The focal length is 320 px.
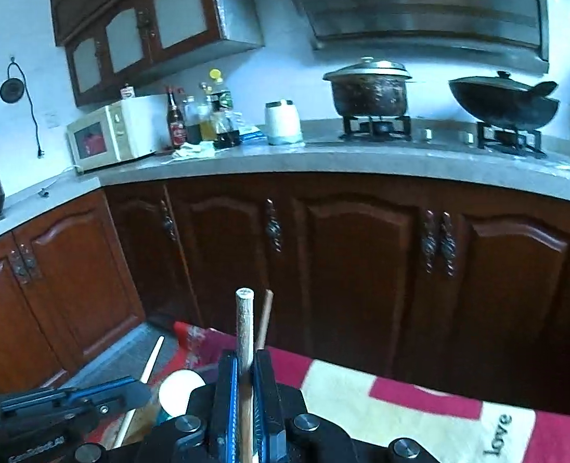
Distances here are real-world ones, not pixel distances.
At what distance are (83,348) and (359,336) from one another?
3.598ft

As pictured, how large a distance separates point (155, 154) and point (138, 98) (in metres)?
0.281

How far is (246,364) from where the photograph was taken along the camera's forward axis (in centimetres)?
10.7

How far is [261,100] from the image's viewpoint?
1311 mm

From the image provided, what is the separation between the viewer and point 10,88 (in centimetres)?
107.1

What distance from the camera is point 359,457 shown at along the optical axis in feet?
0.214

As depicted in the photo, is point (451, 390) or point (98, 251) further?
point (98, 251)

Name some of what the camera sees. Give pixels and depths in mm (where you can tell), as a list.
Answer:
- table (469, 409): 314 mm
- microwave (110, 131): 1242 mm
- wok (505, 102)
- white spoon (180, 391)
- pot (370, 92): 758 mm

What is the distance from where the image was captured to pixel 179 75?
4.700 feet

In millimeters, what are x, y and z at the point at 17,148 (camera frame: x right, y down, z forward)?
(-1302, -488, 1164)

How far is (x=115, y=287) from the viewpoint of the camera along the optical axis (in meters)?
1.229

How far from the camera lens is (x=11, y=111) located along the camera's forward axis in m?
1.100

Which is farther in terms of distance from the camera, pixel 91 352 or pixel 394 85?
pixel 91 352

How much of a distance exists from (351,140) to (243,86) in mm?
737

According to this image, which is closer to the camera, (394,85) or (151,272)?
(394,85)

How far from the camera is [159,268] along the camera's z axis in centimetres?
116.4

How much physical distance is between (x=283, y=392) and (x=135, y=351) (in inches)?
56.78

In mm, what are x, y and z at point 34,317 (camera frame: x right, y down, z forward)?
(-919, 288, 890)
